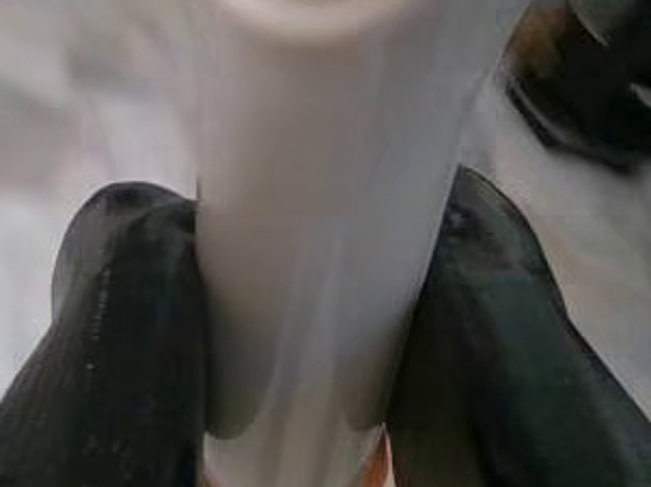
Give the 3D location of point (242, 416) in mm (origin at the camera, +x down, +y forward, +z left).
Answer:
(17, 87, 8)

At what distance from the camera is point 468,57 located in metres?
0.06

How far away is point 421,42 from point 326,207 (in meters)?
0.01

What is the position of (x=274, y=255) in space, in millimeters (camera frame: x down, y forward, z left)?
(1, 72, 4)

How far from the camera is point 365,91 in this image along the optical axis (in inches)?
2.34

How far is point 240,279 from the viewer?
0.246 feet

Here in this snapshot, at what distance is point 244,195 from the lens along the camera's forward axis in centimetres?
7.0

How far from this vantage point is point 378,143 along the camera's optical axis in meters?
0.06

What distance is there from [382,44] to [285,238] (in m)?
0.02

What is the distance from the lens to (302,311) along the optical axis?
77 millimetres

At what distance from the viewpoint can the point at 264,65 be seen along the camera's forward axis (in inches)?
2.46

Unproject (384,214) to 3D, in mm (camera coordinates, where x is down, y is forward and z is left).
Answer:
(-2, 69, -4)

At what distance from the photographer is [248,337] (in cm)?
8.0

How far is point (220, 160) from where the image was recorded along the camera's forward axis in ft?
0.23
